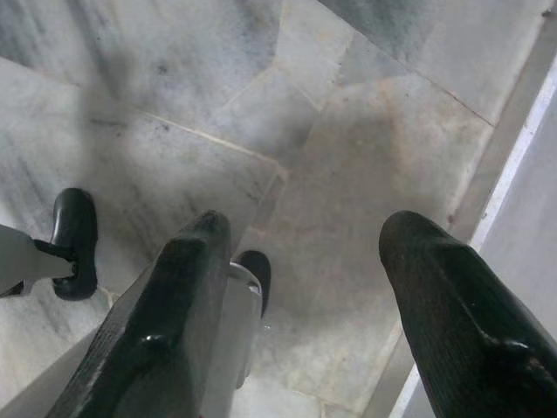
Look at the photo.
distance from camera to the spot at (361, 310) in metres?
0.649
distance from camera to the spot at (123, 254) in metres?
0.645
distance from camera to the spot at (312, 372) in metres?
0.656
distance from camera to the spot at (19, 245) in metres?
0.456
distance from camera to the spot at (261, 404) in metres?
0.658
